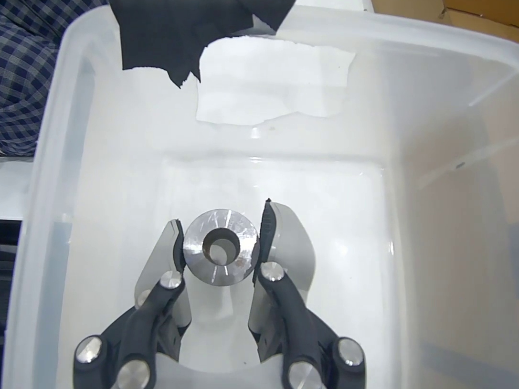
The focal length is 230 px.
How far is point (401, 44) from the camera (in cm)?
8.1
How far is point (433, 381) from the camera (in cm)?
12.5
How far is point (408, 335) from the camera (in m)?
0.145
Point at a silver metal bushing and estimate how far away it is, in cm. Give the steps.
Pixel: (221, 240)
Edges: (221, 209), (221, 286)
Apparent size = 286 - 209 = 77 px
Real size: about 3.7 cm
Distance from the camera = focal length * real size / apparent size = 230 * 3.7 / 77 = 11.1 cm
